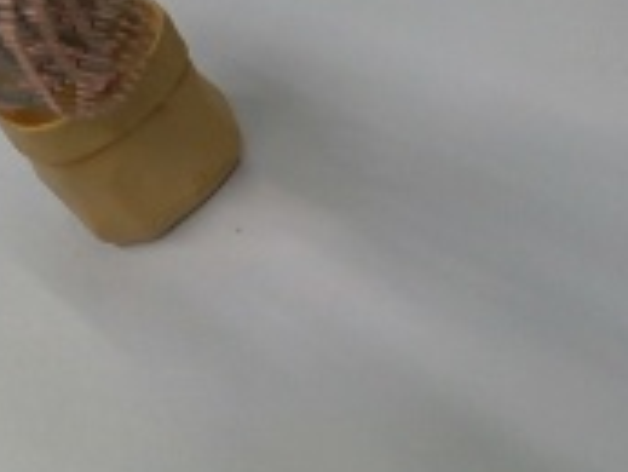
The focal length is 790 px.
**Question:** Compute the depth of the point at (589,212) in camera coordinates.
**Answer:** Somewhere near 28.8 centimeters.

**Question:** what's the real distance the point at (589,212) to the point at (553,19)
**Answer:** The distance is about 9.7 centimeters.

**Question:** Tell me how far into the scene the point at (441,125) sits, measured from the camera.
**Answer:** 32.5 centimeters.

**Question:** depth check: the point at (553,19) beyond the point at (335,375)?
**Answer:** Yes.

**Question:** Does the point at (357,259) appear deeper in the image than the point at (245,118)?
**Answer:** No.

